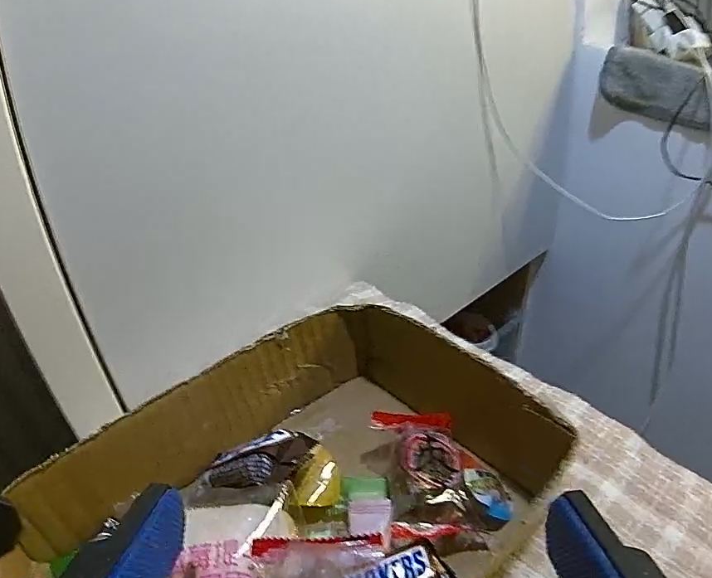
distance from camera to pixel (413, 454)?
245 millimetres
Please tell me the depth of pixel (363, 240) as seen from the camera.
455 millimetres
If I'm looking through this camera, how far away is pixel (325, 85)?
358 millimetres
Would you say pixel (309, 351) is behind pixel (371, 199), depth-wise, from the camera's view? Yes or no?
No
